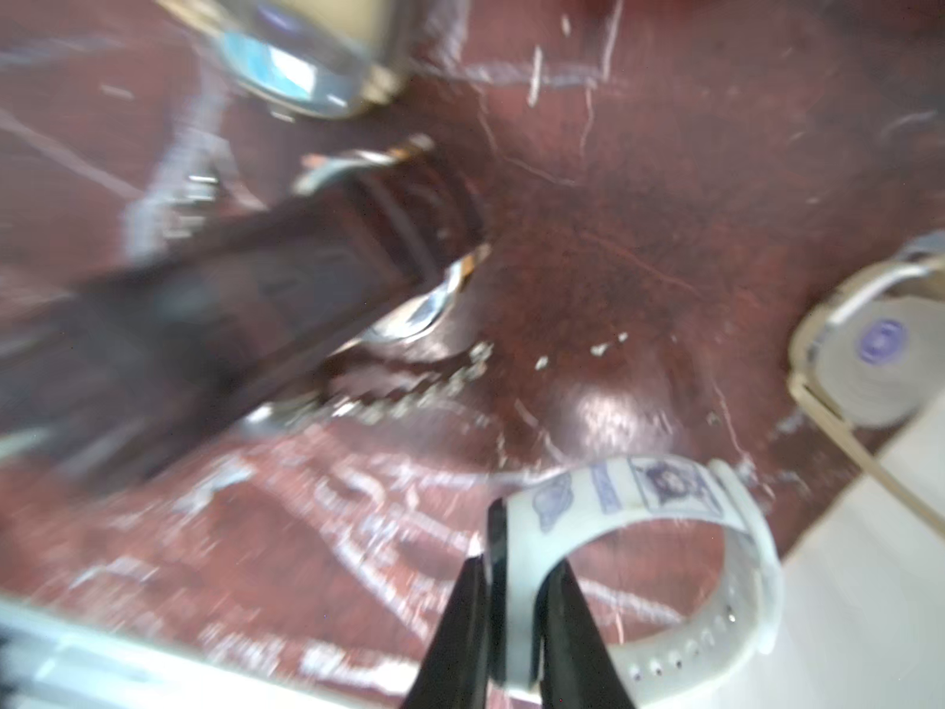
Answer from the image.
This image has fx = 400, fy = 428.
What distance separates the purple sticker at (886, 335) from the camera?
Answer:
0.090 m.
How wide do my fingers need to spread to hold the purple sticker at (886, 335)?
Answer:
0.010 m.
